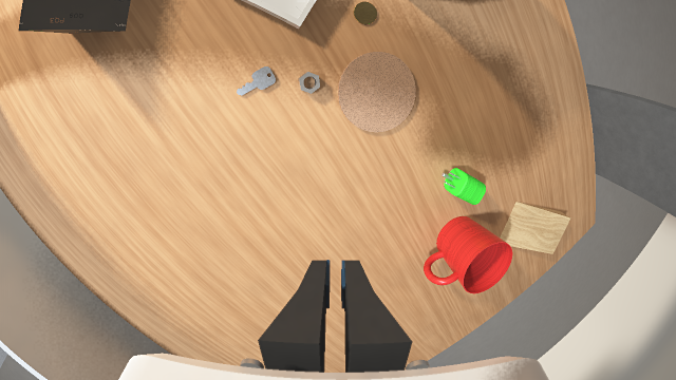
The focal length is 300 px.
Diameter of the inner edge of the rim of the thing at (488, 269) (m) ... 0.079 m
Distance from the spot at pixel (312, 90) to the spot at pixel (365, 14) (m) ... 0.098 m
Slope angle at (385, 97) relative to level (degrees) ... 0°
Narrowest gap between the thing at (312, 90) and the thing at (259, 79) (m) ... 0.022 m
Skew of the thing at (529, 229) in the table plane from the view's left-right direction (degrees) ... 15°
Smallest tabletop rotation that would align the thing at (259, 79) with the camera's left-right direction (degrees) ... 26°
